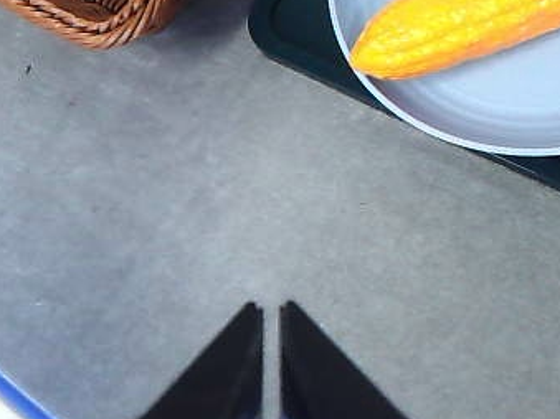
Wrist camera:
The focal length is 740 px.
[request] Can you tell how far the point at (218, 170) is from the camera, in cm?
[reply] about 39.9 cm
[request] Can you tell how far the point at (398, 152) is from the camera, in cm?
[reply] about 37.0 cm
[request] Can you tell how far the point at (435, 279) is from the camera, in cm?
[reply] about 35.1 cm
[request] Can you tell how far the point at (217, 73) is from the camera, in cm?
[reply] about 41.4 cm
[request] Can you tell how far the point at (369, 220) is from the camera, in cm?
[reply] about 36.7 cm
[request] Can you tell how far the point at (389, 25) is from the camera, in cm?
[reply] about 33.3 cm
